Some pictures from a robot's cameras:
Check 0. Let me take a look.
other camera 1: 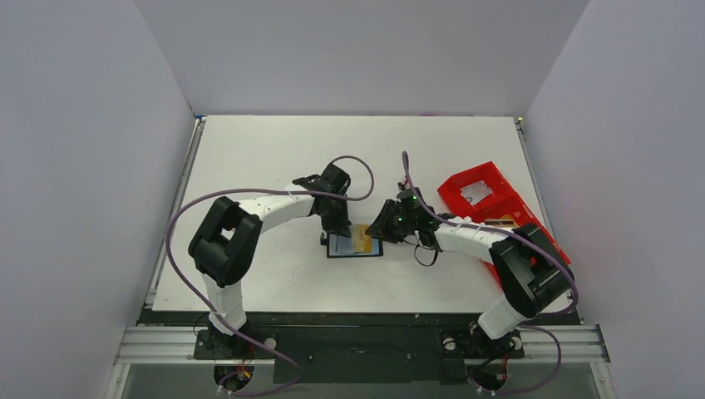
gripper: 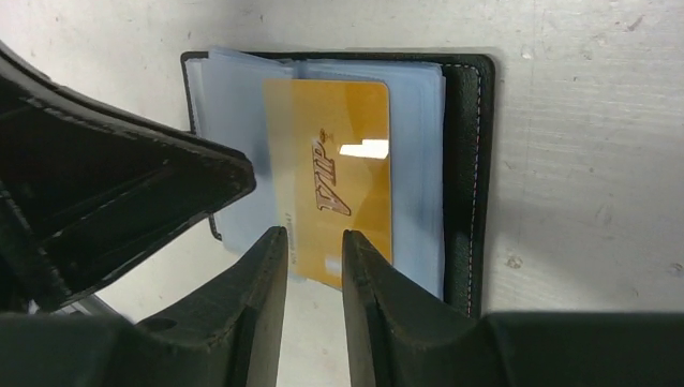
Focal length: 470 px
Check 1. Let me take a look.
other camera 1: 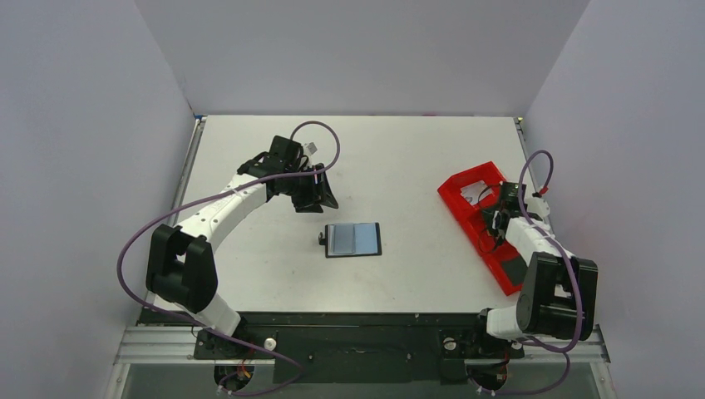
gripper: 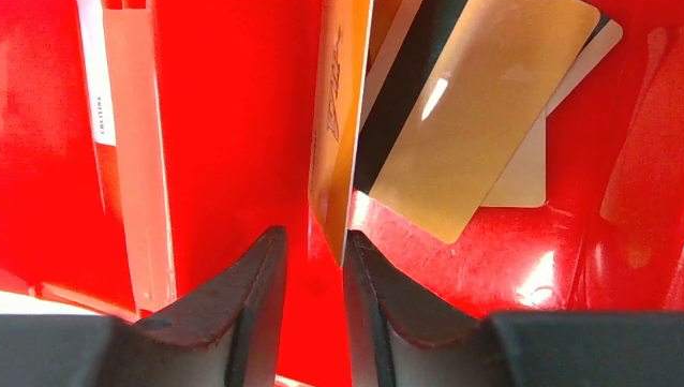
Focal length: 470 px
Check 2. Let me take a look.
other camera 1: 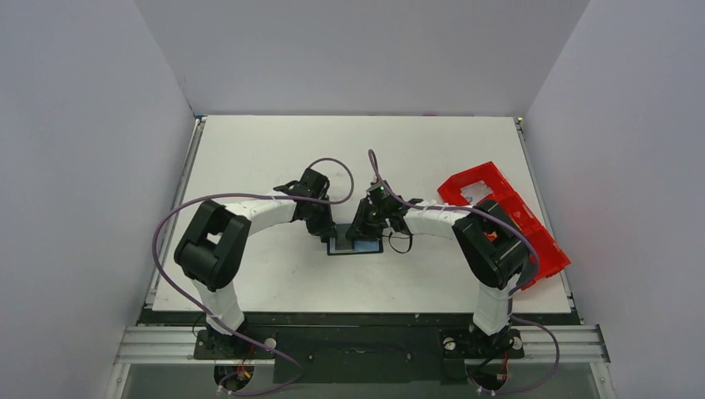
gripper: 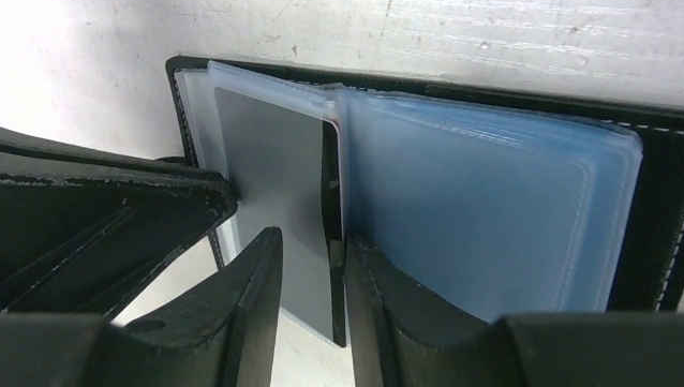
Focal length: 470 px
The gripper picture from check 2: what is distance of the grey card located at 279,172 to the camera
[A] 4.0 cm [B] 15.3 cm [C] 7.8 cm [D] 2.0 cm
B
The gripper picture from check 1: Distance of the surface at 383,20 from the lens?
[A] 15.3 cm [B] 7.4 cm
A
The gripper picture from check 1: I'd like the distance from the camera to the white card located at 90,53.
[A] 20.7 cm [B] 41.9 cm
A
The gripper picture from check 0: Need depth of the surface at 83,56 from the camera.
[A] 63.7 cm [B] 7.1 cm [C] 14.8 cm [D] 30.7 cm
D
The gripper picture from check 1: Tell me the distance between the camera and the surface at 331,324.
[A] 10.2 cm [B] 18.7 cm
B
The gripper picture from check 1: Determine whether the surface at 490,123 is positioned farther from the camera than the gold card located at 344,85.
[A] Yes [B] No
A
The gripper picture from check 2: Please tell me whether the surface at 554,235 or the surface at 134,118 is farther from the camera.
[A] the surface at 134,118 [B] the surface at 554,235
A
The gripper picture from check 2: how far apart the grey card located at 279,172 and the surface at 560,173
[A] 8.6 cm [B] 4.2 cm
A
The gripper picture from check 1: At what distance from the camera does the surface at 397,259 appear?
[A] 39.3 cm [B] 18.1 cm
B
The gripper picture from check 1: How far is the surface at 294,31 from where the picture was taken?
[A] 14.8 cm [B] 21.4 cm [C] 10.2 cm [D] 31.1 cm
A
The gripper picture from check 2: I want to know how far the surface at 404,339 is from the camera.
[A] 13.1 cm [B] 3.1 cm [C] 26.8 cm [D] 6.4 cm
D
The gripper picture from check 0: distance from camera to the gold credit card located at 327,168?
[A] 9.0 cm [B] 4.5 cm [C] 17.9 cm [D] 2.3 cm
C
